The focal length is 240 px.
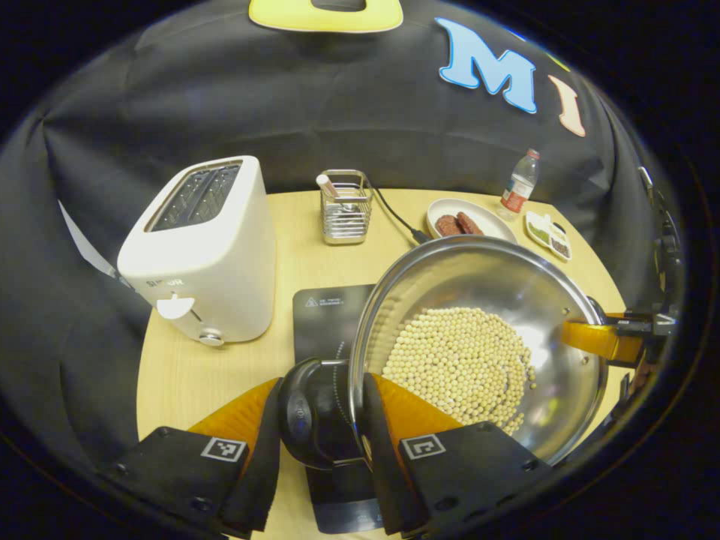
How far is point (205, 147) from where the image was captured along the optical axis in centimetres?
19.2

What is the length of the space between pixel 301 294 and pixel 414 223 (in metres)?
0.159

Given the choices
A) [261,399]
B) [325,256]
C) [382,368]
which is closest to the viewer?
[261,399]

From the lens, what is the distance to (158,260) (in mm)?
64

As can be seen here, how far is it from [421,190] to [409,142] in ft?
0.257

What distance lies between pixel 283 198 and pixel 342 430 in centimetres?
25.6

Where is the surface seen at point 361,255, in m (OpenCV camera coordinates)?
(0.001, -0.014, 0.204)

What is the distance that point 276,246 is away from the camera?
0.198 metres

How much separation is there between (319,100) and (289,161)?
0.291 ft

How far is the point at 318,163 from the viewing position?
249mm

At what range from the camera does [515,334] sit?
167 mm

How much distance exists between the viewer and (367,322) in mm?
113

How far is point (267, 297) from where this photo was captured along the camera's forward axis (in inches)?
5.39

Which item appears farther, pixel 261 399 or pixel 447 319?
pixel 447 319

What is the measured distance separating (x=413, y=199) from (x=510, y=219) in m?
0.141

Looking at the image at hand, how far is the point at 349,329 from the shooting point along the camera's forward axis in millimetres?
126

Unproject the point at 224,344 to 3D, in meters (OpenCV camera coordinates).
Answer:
(-0.085, 0.056, 0.130)

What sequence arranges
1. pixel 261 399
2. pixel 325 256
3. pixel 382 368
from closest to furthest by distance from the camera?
pixel 261 399, pixel 382 368, pixel 325 256

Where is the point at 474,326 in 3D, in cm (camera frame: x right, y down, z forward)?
(9.3, 5.0, 17.2)

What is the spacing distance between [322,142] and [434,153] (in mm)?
141

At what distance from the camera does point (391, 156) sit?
0.260 meters

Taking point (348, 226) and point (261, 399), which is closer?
point (261, 399)
